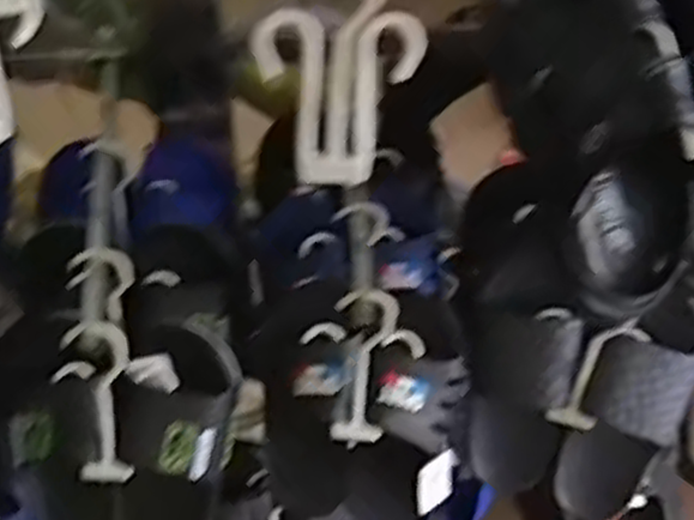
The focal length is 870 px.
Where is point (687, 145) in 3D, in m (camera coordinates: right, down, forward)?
(0.212, -0.072, 0.552)

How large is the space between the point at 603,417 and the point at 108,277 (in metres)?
0.465

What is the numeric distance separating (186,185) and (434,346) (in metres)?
0.311

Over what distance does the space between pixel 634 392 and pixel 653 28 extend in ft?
1.209

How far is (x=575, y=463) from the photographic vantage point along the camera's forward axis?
847mm

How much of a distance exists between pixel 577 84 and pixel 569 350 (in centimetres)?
29.7

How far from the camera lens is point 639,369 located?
0.806 meters

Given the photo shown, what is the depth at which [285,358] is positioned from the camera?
870mm

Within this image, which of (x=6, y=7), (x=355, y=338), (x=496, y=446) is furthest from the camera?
(x=496, y=446)

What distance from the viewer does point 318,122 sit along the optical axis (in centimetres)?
52.9

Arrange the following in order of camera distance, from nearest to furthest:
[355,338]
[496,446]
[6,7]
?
[6,7], [355,338], [496,446]

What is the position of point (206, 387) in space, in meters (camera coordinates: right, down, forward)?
(-0.125, 0.114, 0.776)

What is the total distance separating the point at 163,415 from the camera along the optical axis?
2.553 feet

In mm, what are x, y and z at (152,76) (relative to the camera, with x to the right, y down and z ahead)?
(-224, -213, 996)

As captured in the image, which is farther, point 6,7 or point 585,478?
point 585,478

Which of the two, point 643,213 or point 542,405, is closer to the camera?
point 643,213

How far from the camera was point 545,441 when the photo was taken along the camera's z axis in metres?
0.835

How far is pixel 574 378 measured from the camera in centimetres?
80.3

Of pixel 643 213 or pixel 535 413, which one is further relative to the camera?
pixel 535 413

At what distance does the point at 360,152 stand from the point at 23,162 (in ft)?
3.063

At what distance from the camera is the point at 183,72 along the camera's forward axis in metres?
0.981

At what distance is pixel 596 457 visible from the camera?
0.831 metres

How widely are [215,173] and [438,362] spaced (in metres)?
0.313
